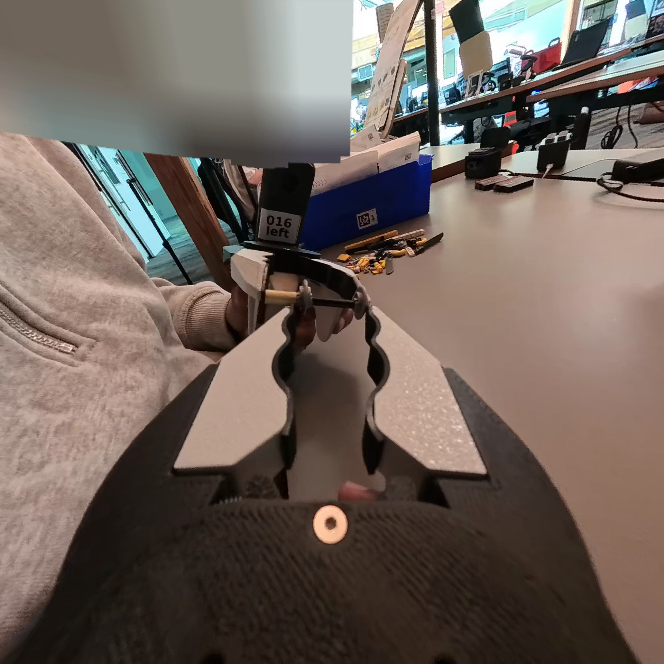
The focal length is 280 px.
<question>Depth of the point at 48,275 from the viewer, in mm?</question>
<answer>~175 mm</answer>
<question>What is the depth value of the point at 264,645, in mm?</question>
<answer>~38 mm</answer>
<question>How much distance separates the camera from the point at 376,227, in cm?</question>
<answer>~57.1 cm</answer>
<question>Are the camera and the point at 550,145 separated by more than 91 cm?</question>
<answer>no</answer>
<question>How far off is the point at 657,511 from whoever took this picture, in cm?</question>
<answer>~13.5 cm</answer>
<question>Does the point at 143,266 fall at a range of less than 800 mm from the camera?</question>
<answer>yes</answer>
